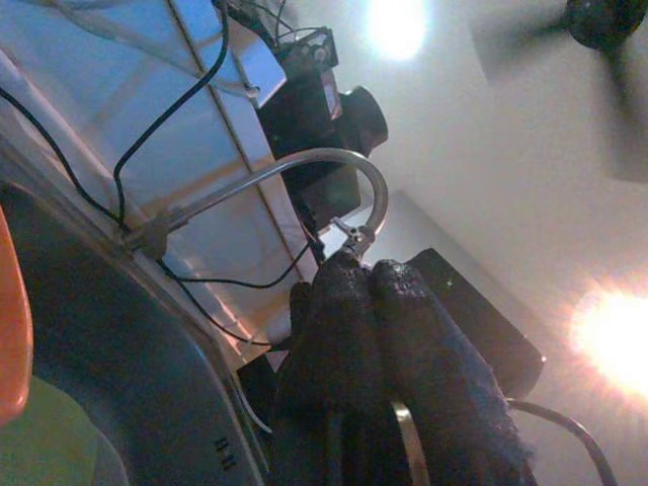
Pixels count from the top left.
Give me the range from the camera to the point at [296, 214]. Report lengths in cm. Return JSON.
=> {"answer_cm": 71.9}
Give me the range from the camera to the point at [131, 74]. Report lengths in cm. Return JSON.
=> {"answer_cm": 44.5}
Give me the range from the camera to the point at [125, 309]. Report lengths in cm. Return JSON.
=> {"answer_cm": 54.2}
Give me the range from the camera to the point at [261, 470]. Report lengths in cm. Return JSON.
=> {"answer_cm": 59.2}
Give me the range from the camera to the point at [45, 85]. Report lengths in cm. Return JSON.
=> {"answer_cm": 41.5}
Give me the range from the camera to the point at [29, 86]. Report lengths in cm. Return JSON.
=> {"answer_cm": 40.7}
